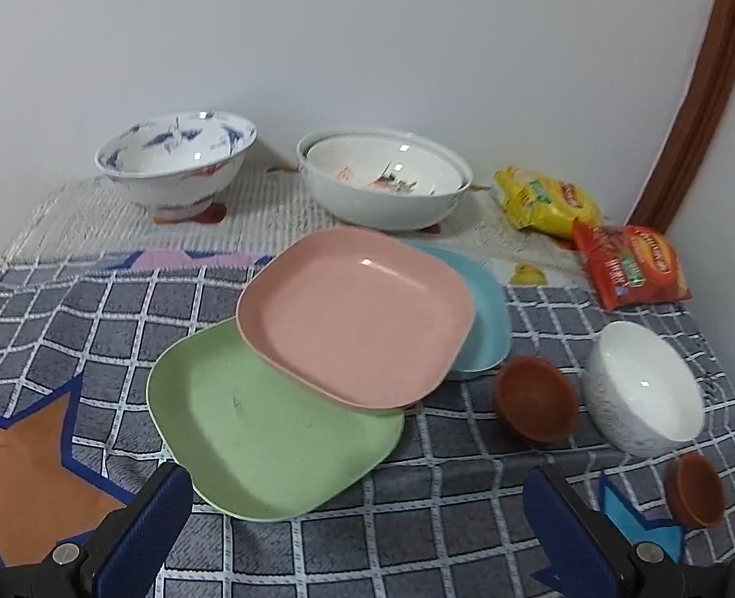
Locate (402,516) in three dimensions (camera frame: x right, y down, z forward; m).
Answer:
(0.021, 0.128, 0.216)

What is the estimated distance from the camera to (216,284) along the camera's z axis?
1.059 feet

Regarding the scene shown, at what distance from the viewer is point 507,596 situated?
18.3cm

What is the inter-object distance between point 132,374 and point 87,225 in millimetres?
239

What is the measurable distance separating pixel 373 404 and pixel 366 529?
7.5 cm

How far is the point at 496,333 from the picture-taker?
32.3cm

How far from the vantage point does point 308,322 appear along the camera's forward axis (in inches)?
10.94

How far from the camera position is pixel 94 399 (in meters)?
0.23

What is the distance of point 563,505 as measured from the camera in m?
0.08

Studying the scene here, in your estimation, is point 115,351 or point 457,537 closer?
point 457,537

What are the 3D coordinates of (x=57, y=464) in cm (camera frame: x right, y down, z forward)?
(-19.7, 9.7, 18.4)

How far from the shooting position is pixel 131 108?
42.4cm

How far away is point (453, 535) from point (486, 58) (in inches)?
21.45

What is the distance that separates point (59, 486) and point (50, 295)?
0.619 ft

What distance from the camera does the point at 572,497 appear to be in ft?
0.27

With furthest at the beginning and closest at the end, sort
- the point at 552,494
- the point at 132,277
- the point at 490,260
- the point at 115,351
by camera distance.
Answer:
1. the point at 490,260
2. the point at 132,277
3. the point at 115,351
4. the point at 552,494

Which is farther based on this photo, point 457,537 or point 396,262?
point 396,262

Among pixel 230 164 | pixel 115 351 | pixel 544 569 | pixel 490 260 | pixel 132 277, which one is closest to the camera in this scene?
pixel 544 569

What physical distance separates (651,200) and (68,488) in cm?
89.0

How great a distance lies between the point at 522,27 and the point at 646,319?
0.42 metres

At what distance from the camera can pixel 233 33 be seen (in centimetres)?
39.7

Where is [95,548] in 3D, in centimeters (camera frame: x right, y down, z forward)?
(-5.5, 4.8, 5.6)

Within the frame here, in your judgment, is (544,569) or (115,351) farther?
(115,351)
